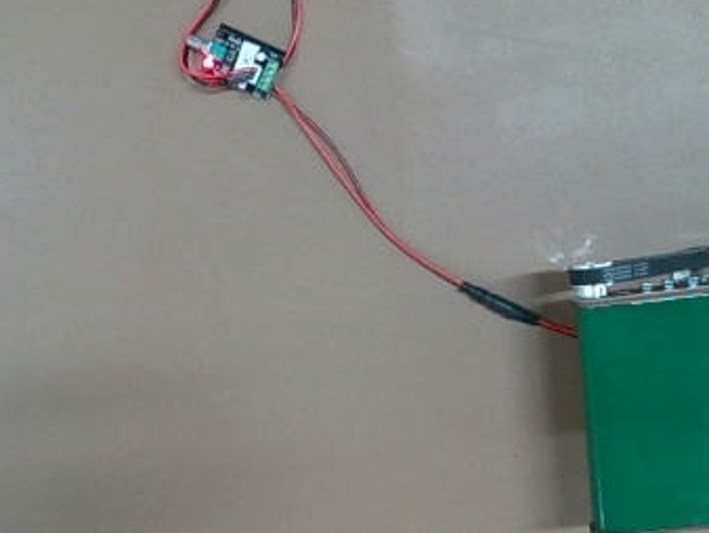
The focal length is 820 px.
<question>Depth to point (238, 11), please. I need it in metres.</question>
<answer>0.561 m or so.</answer>
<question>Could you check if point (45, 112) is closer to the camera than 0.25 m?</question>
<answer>no</answer>
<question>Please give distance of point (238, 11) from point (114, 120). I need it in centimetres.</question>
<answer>Straight line: 11.4 cm.</answer>
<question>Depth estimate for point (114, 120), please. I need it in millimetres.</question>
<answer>Somewhere near 564 mm.</answer>
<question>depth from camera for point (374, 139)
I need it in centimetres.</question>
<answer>The depth is 57.1 cm.</answer>
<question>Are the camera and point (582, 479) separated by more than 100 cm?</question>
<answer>no</answer>
